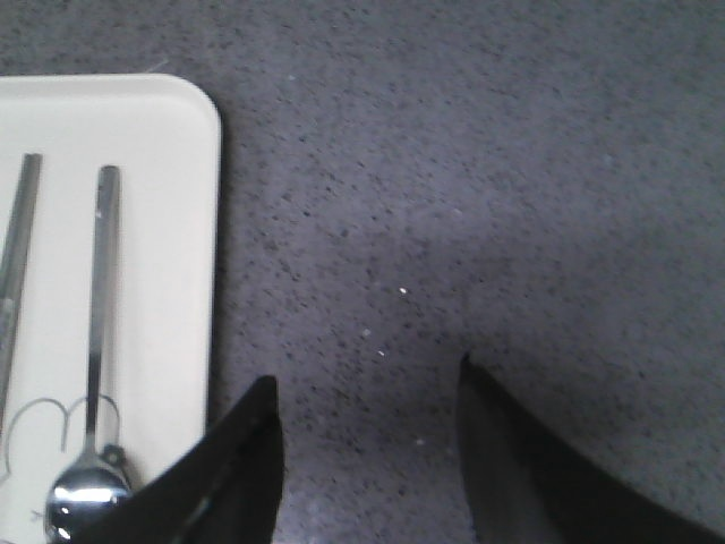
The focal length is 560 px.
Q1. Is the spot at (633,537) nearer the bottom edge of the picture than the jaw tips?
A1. Yes.

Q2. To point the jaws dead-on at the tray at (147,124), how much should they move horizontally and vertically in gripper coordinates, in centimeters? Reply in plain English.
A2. In the gripper's frame, pointing the fingers straight at the tray at (147,124) calls for a shift of 11.1 cm left and 3.5 cm up.

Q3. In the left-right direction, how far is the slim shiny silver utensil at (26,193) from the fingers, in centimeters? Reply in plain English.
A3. The left/right displacement of the slim shiny silver utensil at (26,193) relative to the tool tip is 16.5 cm left.

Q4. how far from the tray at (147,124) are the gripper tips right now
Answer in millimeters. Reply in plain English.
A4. The tray at (147,124) sits 224 mm from the gripper's fingertips.

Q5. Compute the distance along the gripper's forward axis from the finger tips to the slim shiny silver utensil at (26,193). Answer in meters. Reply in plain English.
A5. The along-axis distance from the fingertips to the slim shiny silver utensil at (26,193) works out to 0.166 m.

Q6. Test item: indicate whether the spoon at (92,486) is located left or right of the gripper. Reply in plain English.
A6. To reach the spoon at (92,486), the hand has to go left.

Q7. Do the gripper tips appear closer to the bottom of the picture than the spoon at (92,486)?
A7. No.

